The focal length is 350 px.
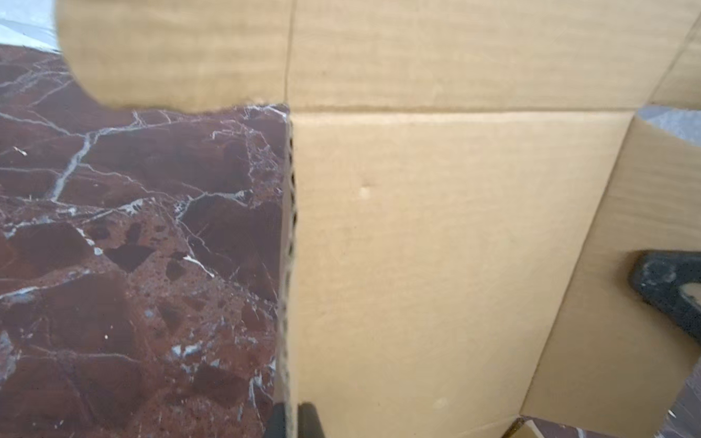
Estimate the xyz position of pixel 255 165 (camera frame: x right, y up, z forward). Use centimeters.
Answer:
(-10.1, 5.2, 35.9)

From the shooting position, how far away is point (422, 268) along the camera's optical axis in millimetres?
115

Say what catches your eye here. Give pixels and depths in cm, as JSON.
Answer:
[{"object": "lid panel", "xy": [448, 265], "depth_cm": 12.0}]

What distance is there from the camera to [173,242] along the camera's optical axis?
0.845ft

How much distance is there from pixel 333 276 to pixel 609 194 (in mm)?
119

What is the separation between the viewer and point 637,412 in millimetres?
182

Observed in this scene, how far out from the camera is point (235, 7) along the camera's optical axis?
0.165 feet

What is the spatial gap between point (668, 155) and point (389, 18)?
0.432 ft

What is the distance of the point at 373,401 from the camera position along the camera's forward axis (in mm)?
137

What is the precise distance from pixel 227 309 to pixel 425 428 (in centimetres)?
14.8

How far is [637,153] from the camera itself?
0.146m

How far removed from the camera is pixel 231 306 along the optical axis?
0.809 ft

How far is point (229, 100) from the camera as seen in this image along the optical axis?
57 mm

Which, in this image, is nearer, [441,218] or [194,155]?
[441,218]

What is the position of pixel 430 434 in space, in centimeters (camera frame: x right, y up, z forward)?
(3.5, -9.3, 17.0)

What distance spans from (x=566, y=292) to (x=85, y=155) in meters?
0.343

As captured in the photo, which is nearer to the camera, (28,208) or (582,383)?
(582,383)

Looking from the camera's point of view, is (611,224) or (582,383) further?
(582,383)
